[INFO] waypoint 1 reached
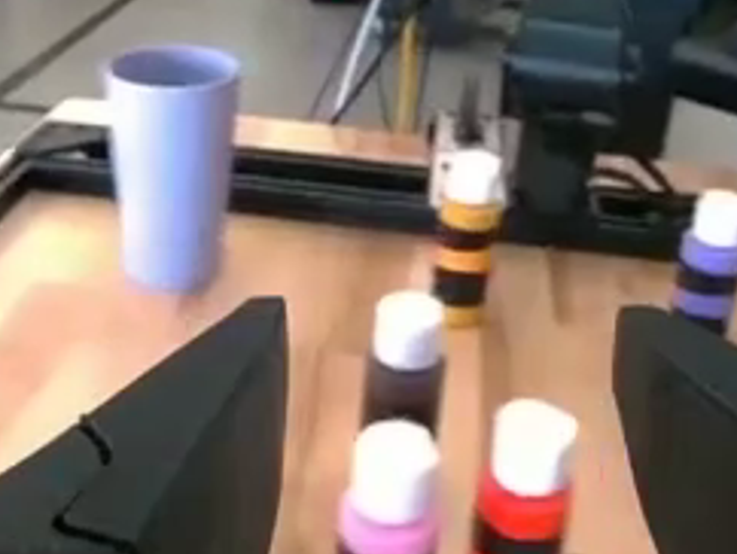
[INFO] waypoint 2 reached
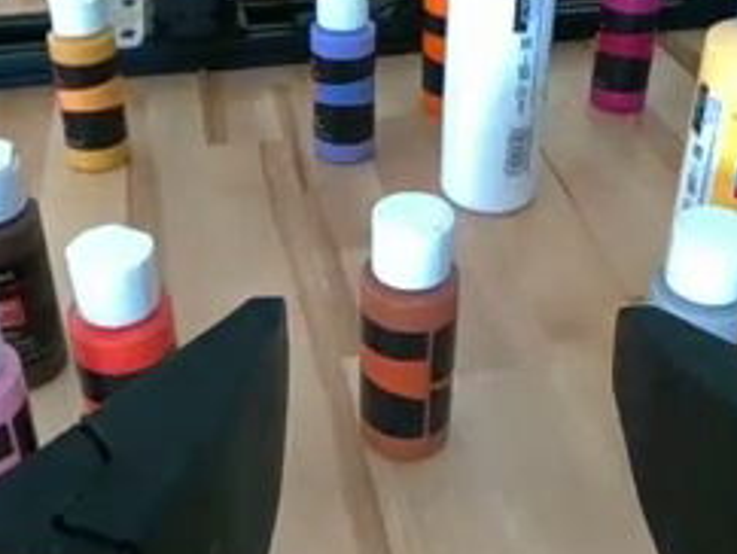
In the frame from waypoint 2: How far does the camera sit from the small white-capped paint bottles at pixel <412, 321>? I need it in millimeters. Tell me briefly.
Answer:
Maybe 323 millimeters.
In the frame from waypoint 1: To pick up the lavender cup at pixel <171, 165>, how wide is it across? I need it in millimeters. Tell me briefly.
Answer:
Maybe 67 millimeters.
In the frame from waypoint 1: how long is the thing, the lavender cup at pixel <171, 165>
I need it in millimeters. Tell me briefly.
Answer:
Estimated 145 millimeters.
